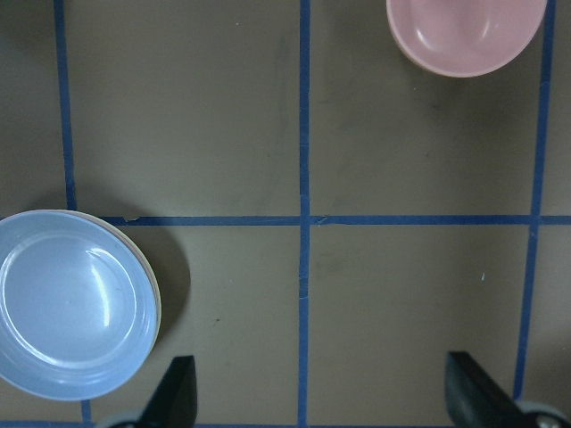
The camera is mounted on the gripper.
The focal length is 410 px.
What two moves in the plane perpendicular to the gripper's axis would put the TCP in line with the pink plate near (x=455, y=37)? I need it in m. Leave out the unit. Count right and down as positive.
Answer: 0.151, -0.201
